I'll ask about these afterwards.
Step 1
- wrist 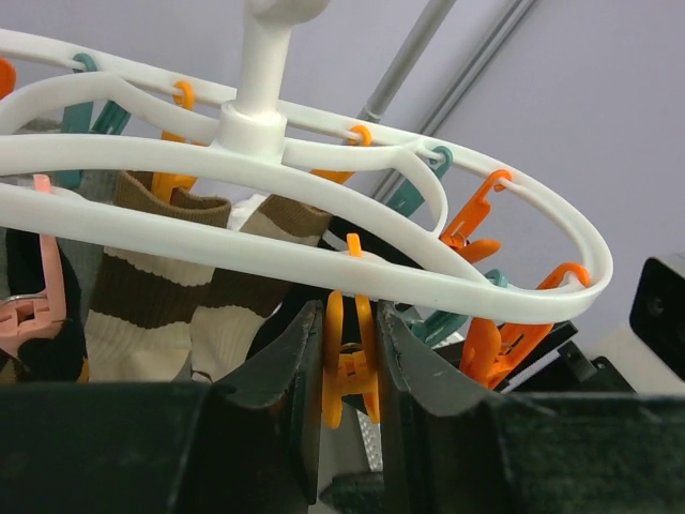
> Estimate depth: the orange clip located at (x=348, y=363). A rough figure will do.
123mm
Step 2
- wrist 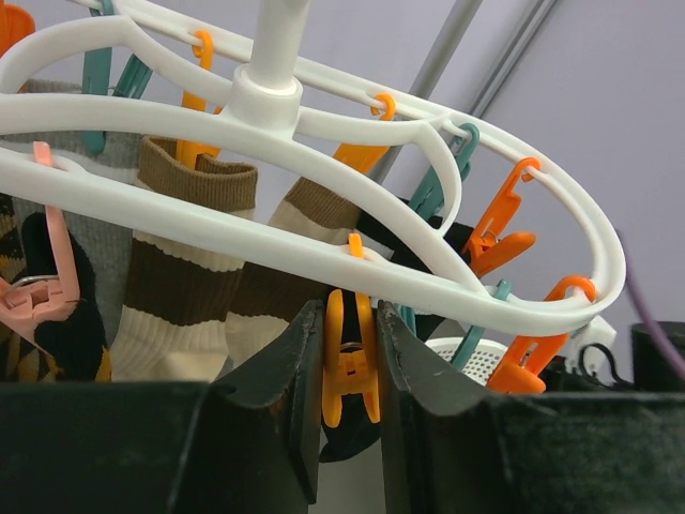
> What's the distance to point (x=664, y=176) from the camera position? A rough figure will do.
563mm
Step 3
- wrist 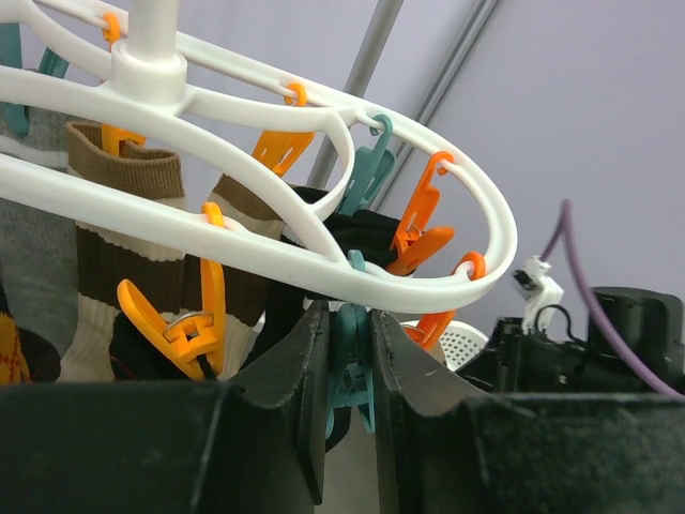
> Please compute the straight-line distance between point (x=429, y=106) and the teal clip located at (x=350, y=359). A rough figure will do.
742mm
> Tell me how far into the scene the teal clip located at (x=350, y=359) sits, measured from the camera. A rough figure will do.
135mm
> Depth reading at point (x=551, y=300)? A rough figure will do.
436mm
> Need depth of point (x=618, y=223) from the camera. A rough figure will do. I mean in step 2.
616mm
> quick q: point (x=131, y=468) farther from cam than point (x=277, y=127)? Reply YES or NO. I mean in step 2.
NO
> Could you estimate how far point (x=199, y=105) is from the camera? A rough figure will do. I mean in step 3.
162mm
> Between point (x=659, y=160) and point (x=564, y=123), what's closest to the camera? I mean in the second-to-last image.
point (x=659, y=160)
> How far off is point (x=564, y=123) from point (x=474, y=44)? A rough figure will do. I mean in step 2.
194mm
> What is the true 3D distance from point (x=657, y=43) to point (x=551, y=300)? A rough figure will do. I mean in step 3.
380mm
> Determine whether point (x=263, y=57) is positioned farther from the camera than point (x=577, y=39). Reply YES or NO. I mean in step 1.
NO
